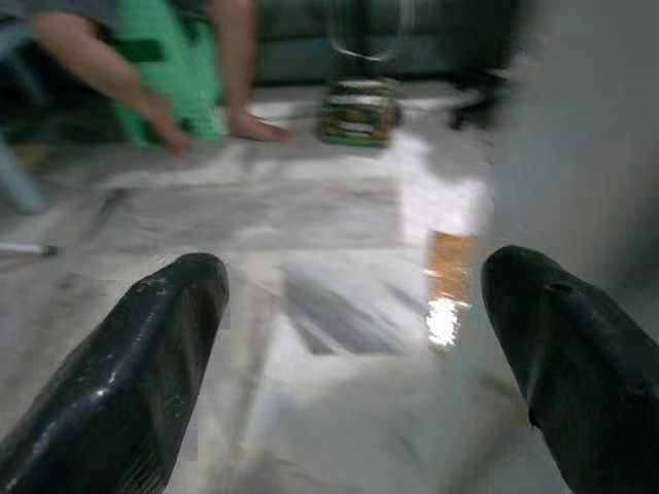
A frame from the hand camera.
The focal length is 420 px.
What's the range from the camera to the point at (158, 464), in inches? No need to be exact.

3 in.

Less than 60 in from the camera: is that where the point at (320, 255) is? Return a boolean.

True

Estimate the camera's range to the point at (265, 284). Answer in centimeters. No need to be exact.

103 cm.

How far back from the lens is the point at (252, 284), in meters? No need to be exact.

1.03 m.

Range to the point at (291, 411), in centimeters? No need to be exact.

82 cm.

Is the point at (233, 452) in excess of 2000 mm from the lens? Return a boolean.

False

